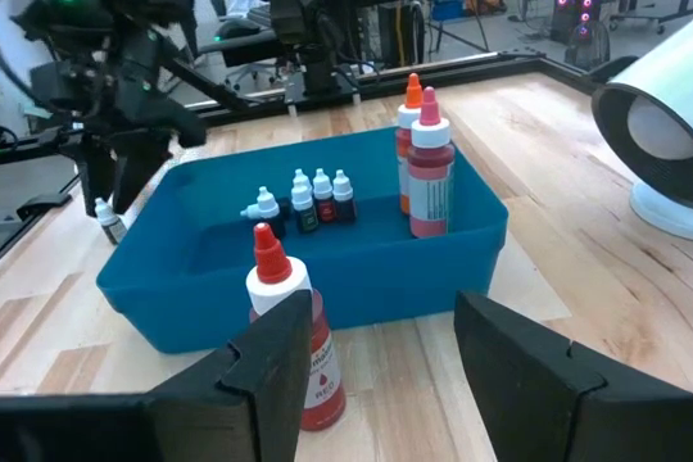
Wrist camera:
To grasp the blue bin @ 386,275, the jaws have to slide right.
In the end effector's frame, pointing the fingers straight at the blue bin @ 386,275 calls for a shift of 1 cm right and 6 cm down.
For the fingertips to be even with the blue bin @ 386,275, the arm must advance 13 cm.
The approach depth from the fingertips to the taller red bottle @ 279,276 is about 6 cm.
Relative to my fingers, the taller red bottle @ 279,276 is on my left.
